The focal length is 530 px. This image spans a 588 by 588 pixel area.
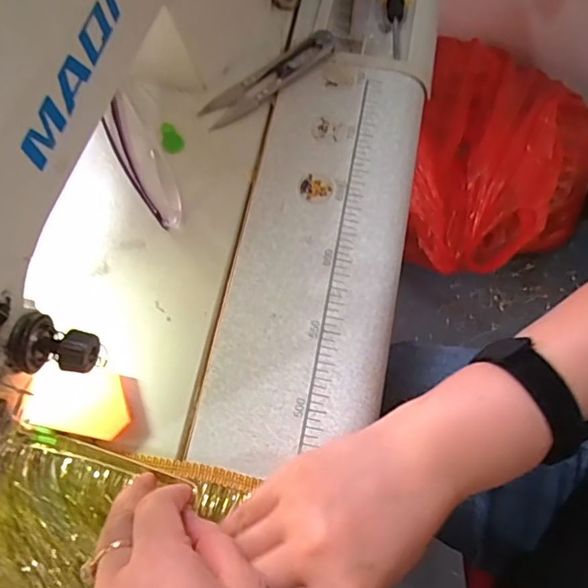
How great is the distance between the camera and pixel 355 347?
1.112 ft

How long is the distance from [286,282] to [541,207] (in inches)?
25.44

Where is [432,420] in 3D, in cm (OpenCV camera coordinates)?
(7.2, 6.6, 27.6)

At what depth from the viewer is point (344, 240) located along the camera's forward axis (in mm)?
365

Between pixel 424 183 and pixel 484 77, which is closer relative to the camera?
pixel 424 183

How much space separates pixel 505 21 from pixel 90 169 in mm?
941

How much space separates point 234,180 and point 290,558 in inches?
9.73

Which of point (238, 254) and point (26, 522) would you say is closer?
point (26, 522)

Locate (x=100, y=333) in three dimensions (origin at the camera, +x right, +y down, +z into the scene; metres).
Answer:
(-0.124, 0.025, 0.341)

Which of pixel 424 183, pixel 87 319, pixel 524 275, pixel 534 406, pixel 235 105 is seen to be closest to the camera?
pixel 534 406

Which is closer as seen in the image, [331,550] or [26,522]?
[331,550]

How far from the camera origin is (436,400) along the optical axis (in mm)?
286

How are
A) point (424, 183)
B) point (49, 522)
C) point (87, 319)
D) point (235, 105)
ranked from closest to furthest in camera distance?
point (49, 522) < point (87, 319) < point (235, 105) < point (424, 183)

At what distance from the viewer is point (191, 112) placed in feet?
1.308

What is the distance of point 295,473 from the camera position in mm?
272

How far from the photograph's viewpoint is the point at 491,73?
40.18 inches

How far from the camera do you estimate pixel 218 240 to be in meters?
0.364

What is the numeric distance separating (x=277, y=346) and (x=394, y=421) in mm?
90

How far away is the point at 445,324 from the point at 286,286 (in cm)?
77.0

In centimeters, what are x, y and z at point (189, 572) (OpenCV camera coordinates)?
(-4.1, 10.9, 20.8)

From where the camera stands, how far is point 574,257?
43.52 inches

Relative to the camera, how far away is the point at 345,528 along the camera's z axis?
9.67 inches

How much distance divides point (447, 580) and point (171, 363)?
0.494m
